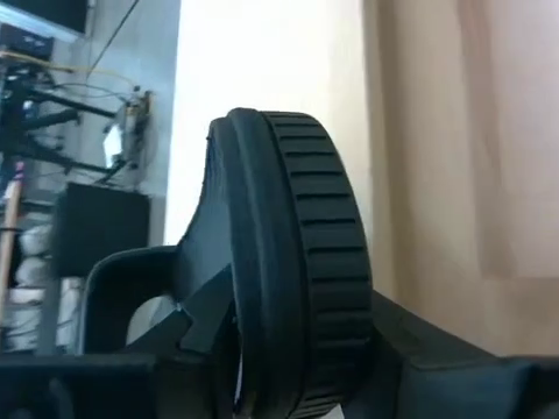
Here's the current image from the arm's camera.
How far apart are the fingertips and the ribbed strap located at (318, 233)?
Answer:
Close to 4.0 centimeters.
